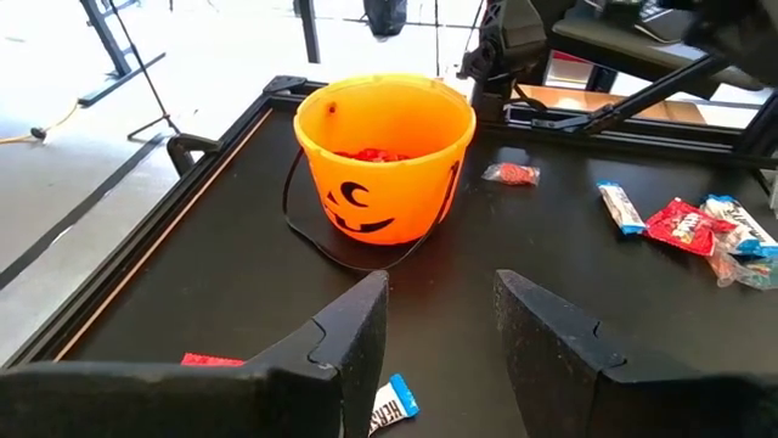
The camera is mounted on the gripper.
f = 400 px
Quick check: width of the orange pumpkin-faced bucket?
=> 142 millimetres
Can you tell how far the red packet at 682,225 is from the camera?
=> 441 millimetres
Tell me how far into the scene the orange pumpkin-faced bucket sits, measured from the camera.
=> 468 millimetres
